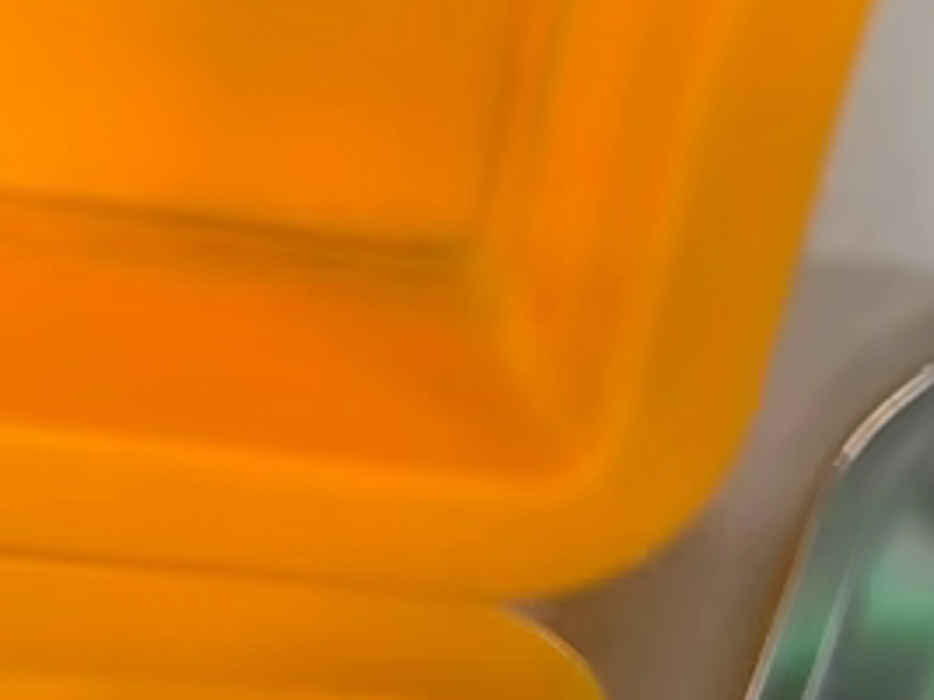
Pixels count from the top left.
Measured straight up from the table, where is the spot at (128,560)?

0.068 m

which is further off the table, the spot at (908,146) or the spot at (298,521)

the spot at (298,521)

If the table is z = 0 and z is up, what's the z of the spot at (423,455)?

0.065 m

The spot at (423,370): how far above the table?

0.042 m

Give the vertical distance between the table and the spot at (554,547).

0.068 m

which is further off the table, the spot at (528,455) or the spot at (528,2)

the spot at (528,455)

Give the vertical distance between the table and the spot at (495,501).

0.068 m

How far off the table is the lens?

0.201 m

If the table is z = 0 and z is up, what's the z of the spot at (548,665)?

0.067 m

